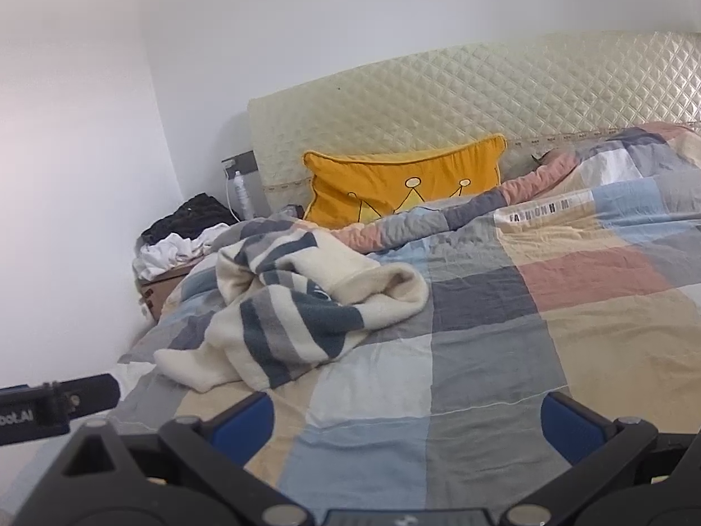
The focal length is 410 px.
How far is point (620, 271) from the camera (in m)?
0.671
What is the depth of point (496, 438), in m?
0.412
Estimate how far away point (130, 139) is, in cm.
141.6
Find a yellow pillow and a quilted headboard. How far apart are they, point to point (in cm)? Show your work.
Yellow pillow: pixel (365, 187), depth ≈ 127.7 cm
Quilted headboard: pixel (546, 91), depth ≈ 124.3 cm
Difference in the image plane ≈ 70.6 cm
Depth difference = 127.7 − 124.3 = 3.4 cm
Total distance = √(difference in the image plane² + depth difference²) = √(70.6² + 3.4²) = 70.7 cm
